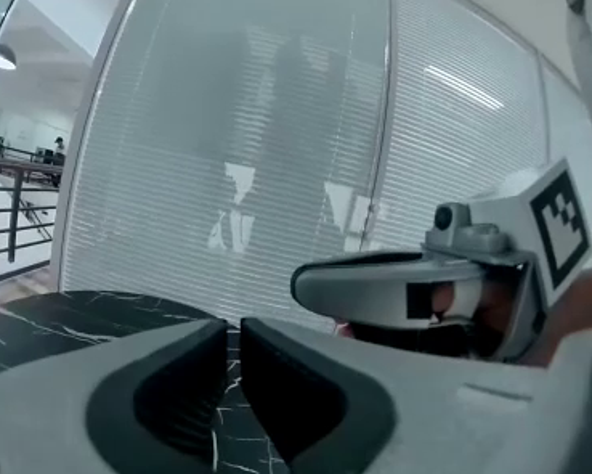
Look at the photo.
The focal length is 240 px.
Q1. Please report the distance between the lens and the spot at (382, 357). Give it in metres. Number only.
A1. 0.078

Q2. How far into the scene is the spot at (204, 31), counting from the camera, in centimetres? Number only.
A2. 66.0

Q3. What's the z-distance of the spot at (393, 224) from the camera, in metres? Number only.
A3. 0.898

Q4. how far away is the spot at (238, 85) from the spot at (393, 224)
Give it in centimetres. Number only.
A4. 74.3

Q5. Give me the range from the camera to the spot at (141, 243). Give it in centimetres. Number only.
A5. 73.7

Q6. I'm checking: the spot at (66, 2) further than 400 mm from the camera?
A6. yes

